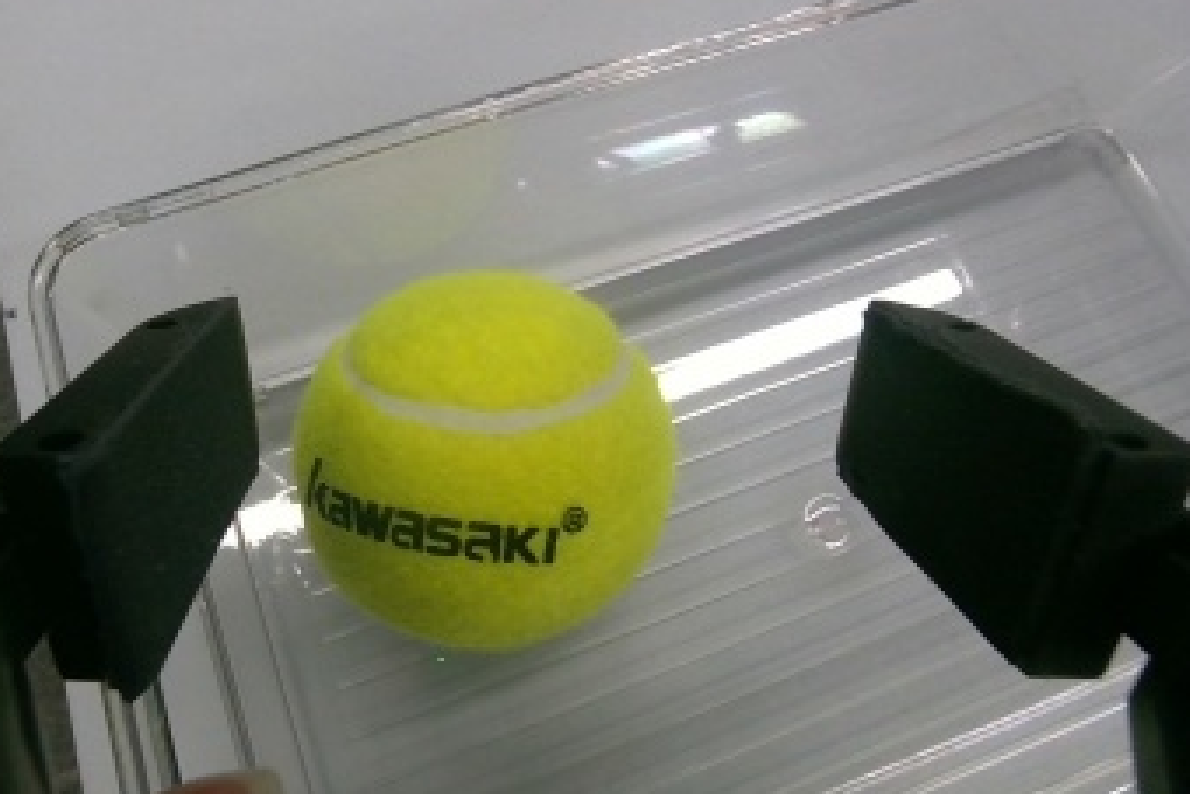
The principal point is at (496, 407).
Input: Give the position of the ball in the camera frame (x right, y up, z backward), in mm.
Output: -2, -8, -112
